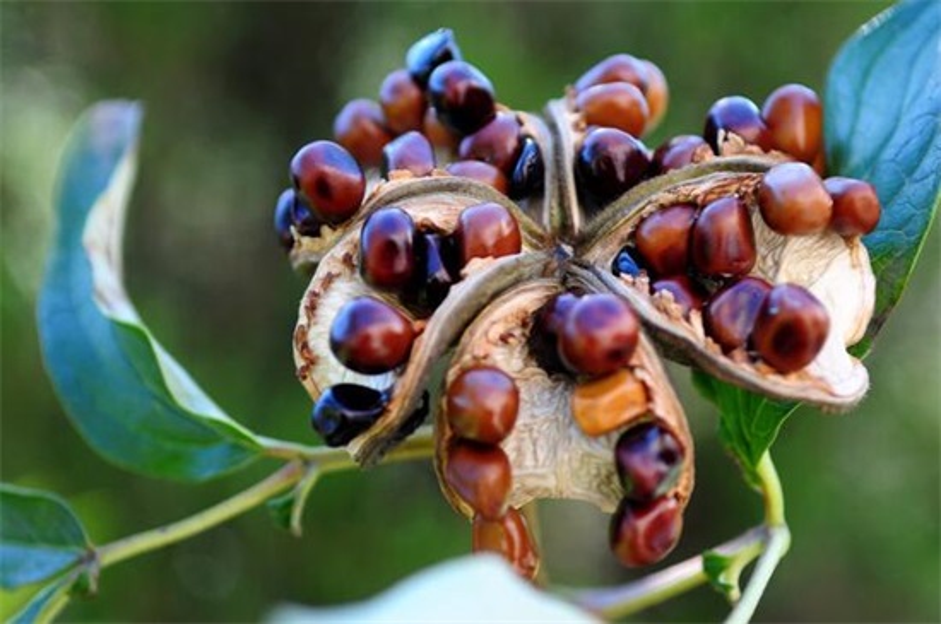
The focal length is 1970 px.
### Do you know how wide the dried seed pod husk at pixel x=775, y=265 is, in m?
0.020 m

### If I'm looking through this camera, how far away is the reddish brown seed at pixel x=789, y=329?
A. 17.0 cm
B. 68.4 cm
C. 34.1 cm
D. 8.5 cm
A

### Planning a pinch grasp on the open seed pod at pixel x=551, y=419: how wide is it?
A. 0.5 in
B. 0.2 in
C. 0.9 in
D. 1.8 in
C

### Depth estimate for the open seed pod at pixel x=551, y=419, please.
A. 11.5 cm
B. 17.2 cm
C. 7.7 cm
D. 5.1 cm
B

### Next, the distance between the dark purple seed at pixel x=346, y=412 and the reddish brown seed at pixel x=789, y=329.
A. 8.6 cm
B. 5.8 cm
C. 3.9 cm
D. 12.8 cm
C

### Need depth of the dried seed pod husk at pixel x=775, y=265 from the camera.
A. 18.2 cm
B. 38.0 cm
A

